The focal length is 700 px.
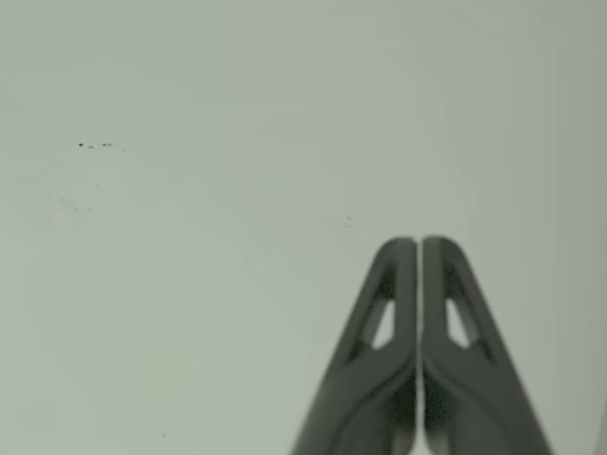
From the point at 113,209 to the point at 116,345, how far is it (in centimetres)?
19.5

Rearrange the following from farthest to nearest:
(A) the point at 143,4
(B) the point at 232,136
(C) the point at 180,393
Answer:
(C) the point at 180,393, (B) the point at 232,136, (A) the point at 143,4

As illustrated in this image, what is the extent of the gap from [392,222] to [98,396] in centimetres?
45.3

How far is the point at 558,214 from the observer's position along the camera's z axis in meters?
0.673

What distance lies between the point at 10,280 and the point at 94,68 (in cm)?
29.2

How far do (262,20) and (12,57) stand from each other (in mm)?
235

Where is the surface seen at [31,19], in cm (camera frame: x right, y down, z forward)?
(-23.7, -18.5, 64.5)

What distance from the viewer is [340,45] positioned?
2.007 feet

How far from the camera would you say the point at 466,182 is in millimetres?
670

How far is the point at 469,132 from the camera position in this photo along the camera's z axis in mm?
638

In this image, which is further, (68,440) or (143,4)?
(68,440)

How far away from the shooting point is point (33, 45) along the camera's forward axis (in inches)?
25.94

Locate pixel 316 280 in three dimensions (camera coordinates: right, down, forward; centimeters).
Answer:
(1.5, 5.7, 77.1)

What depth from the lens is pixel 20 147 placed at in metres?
0.721

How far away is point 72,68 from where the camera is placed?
2.186ft

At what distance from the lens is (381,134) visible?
656 millimetres

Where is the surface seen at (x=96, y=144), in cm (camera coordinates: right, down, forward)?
(-19.9, -8.2, 70.9)

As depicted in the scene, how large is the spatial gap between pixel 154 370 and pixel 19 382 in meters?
0.180

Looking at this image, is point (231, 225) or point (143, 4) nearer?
point (143, 4)

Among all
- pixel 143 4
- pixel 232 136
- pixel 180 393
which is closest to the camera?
pixel 143 4

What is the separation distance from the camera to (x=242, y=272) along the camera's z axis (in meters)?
0.777

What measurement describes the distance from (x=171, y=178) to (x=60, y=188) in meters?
0.116
